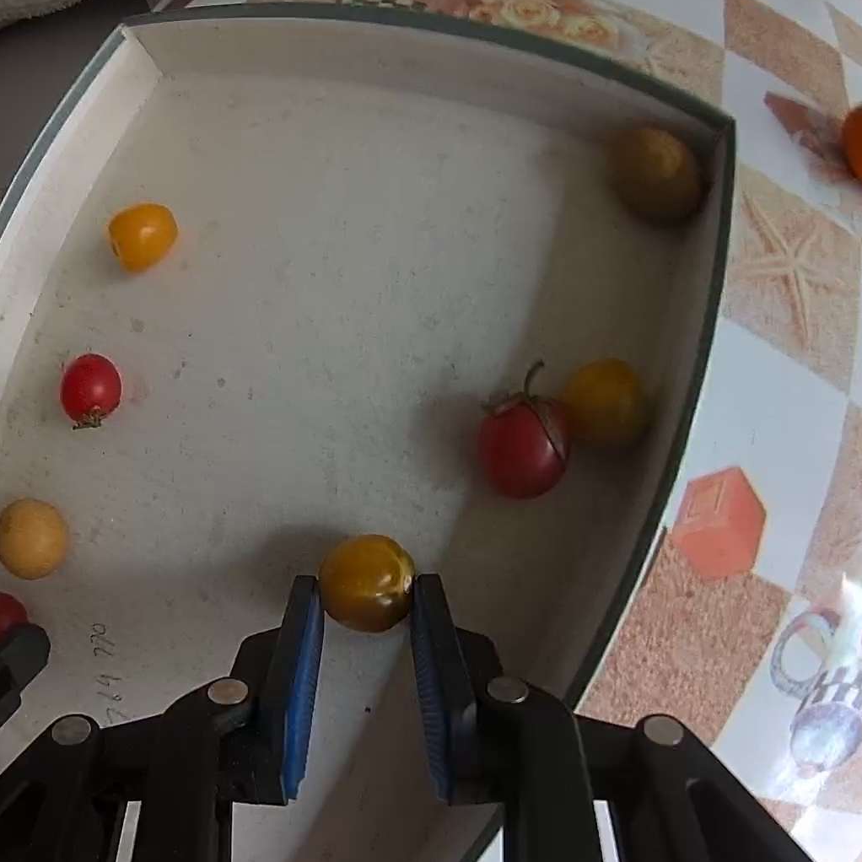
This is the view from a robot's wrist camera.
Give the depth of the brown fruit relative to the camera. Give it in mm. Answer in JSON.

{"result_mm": 102}

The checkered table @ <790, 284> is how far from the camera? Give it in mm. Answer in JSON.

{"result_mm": 113}

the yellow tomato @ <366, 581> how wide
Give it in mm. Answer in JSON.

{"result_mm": 21}

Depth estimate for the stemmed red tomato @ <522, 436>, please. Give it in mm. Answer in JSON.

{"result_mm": 108}

